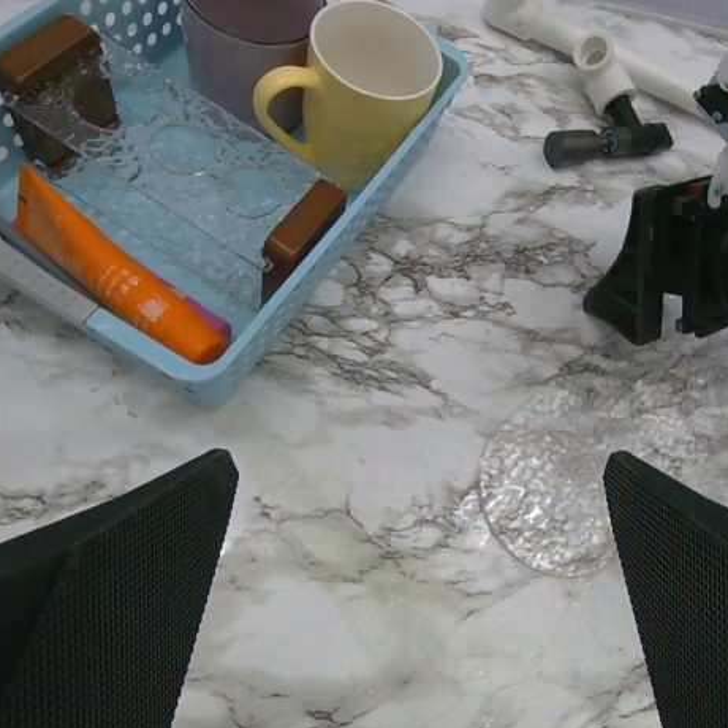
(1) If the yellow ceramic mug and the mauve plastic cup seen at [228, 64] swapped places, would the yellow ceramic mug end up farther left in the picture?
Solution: Yes.
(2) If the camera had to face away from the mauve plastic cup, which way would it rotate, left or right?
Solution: Right.
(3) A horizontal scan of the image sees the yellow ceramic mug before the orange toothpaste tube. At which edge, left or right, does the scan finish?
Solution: Left.
